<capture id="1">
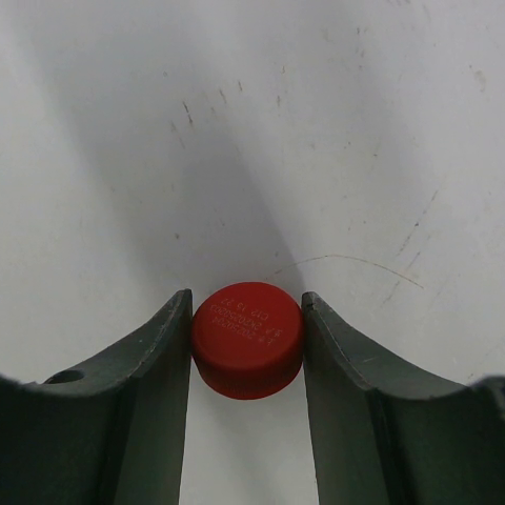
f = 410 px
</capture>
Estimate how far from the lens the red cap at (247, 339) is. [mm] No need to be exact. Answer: 130 millimetres
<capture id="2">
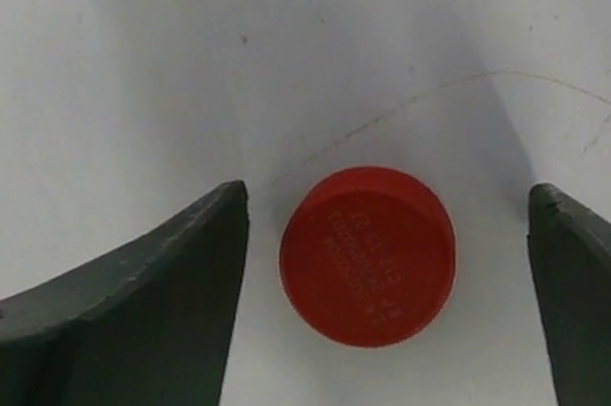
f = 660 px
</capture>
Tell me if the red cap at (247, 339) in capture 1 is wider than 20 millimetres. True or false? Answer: true
